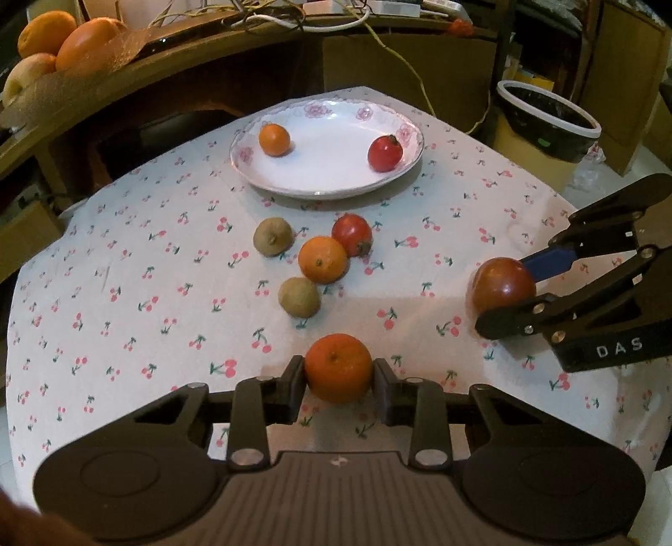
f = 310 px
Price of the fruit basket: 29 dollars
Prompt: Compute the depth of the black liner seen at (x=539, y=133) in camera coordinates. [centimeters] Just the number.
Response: 46.4

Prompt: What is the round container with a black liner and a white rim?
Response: A trash bin

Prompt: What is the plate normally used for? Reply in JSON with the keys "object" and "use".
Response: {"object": "plate", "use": "serving or holding food"}

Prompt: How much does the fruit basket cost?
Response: The fruit basket costs 29 dollars.

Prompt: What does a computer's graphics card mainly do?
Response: It mainly processes and produces the images shown on the screen.

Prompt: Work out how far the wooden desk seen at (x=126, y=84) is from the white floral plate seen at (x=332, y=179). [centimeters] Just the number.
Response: 26.5

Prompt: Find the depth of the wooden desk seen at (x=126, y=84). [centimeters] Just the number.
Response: 22.7

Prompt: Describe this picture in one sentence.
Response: Black grippers hold fruit over a table with a patterned cloth, where more small fruits and a plate are laid out.

